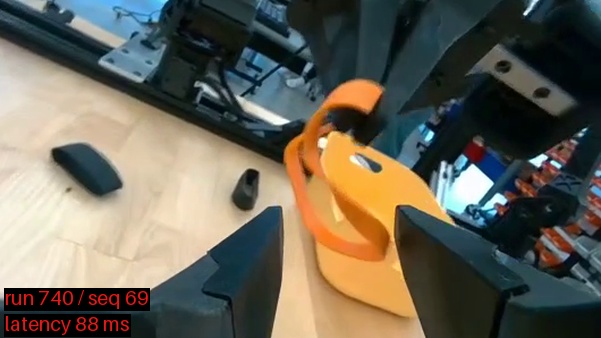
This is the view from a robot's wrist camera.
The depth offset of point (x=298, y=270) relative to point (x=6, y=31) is -54 mm.
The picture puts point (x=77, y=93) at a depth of 369 mm.
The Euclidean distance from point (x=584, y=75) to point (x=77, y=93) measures 409 mm.
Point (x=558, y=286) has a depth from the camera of 61 mm.
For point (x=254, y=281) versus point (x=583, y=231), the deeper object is point (x=583, y=231).
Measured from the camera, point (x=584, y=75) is 141 mm away.
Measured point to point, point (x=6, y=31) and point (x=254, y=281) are 459 mm apart.
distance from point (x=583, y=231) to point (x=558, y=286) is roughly 3516 mm
